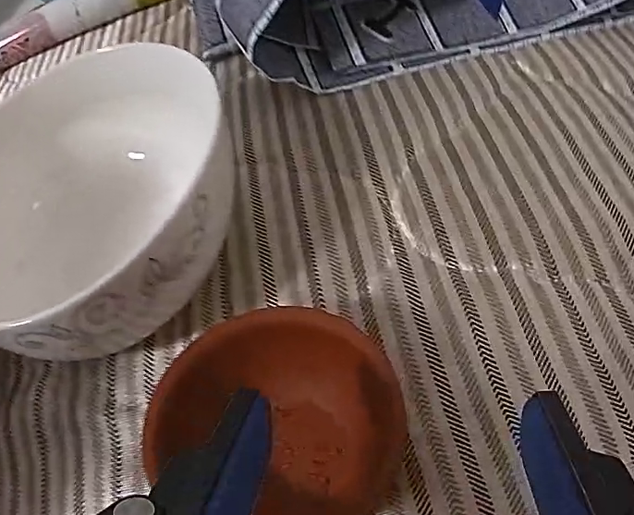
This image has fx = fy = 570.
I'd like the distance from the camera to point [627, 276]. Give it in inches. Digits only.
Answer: 6.8
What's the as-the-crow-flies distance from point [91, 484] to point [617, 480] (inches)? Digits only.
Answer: 6.3
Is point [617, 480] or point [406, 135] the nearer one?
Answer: point [617, 480]
